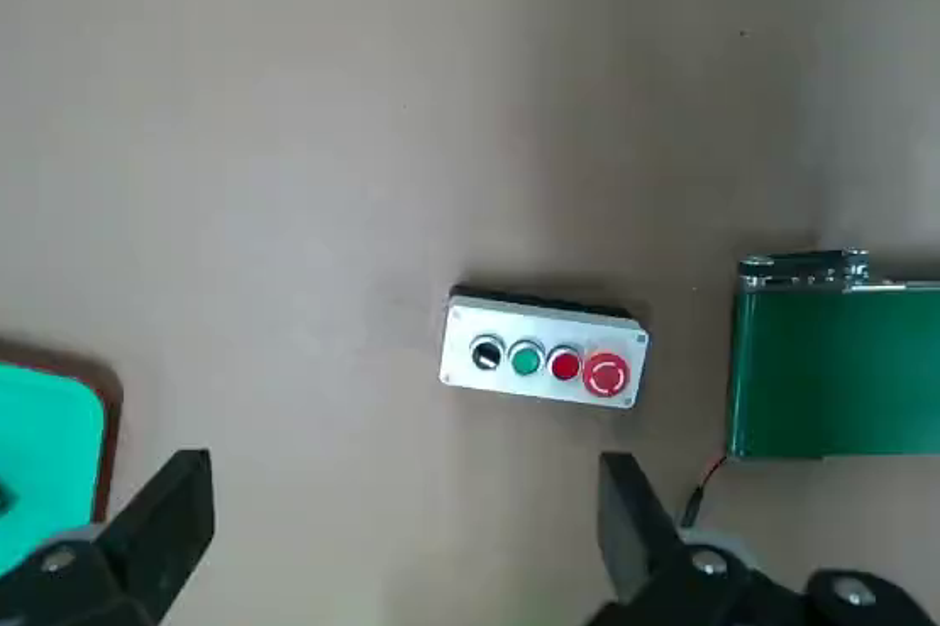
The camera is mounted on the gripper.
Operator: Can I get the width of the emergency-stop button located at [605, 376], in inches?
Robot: around 1.4 in
